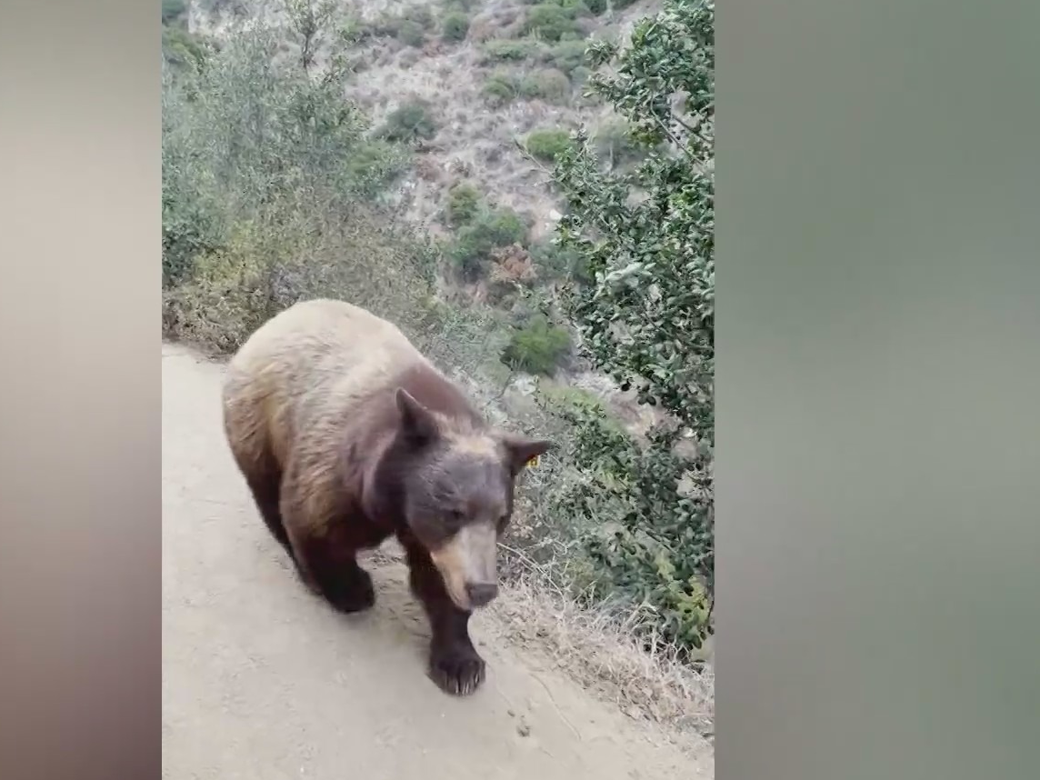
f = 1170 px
**Question:** Camera-to-bear seen at (375, 467) range?
**Answer:** 3.29 m

**Question:** How far do you reckon the bear seen at (375, 467) is from the leafy bush seen at (654, 313)?
**Answer:** 0.89 m

